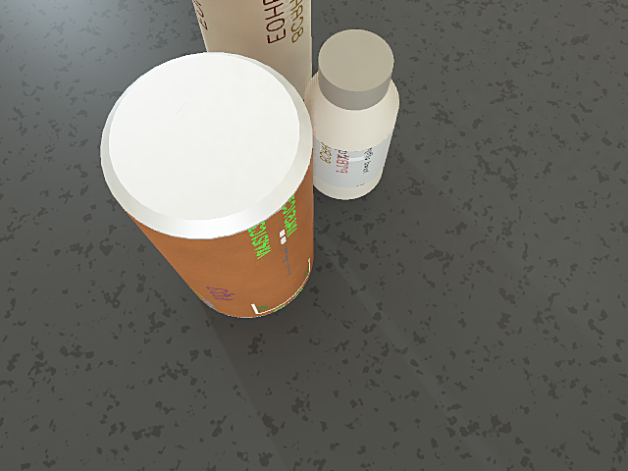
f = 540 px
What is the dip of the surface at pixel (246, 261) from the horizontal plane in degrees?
approximately 90°
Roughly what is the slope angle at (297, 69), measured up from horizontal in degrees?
approximately 90°
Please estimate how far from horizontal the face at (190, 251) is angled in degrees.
approximately 90°
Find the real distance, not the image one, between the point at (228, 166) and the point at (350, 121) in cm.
approximately 8 centimeters
